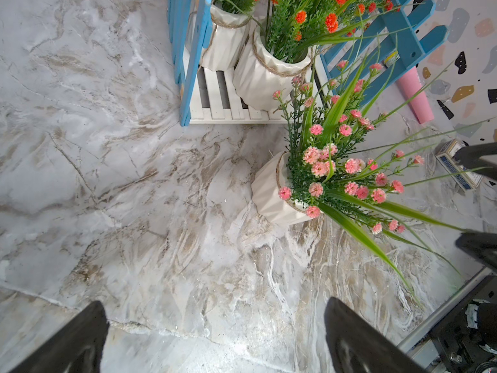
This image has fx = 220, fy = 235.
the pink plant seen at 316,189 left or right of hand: right
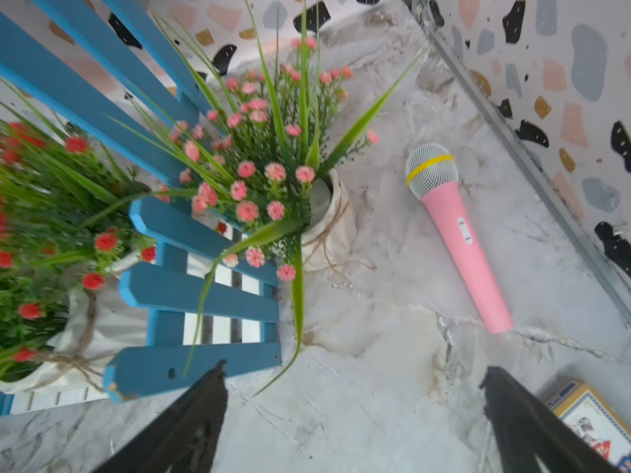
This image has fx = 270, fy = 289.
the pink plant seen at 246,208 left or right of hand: left
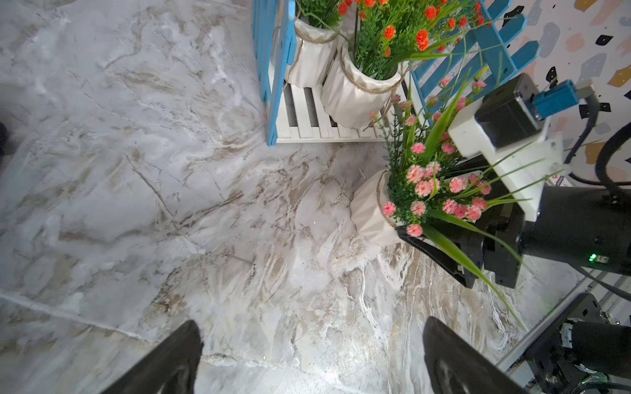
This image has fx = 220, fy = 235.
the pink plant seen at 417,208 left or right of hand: right
